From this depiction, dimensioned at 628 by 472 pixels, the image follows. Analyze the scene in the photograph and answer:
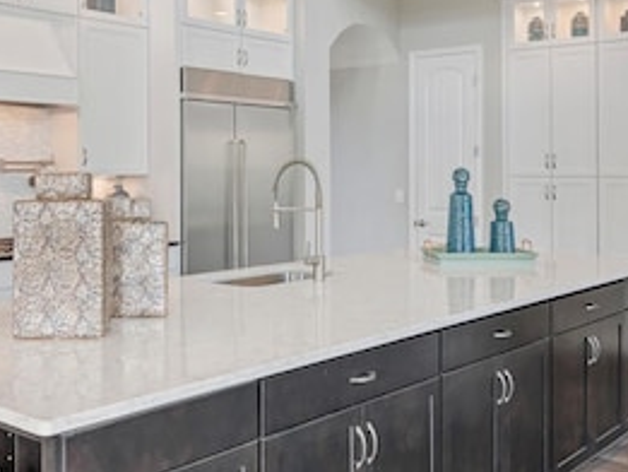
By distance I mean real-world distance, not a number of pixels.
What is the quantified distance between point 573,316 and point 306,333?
1.67 metres

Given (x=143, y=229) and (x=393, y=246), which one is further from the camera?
(x=393, y=246)

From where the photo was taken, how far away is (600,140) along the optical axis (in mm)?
6636

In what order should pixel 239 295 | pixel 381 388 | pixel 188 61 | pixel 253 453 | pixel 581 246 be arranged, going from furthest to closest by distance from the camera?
pixel 581 246
pixel 188 61
pixel 239 295
pixel 381 388
pixel 253 453

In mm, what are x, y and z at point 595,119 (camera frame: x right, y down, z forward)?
(2163, -912, 6638)

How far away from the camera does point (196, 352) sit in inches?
85.4

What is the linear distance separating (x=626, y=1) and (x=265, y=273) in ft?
13.7

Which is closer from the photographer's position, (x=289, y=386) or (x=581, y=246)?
(x=289, y=386)

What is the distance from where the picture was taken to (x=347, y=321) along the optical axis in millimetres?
2656

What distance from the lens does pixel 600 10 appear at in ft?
21.4

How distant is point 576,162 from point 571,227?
513 millimetres

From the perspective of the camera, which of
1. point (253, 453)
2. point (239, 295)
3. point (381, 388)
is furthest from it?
point (239, 295)

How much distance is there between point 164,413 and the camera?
189 centimetres

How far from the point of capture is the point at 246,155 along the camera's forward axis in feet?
20.3

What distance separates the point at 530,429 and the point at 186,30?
3.59 metres

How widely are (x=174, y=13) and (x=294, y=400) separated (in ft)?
13.2

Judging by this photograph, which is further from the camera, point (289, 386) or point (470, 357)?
point (470, 357)

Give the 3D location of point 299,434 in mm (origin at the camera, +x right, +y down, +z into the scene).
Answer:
(-41, 510, 2271)

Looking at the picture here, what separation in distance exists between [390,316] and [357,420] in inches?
15.8

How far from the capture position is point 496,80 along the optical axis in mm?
7176

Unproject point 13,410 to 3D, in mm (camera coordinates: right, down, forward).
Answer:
(-590, 338, 1677)

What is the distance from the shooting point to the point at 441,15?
24.4 feet

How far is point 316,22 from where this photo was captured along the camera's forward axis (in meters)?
6.62
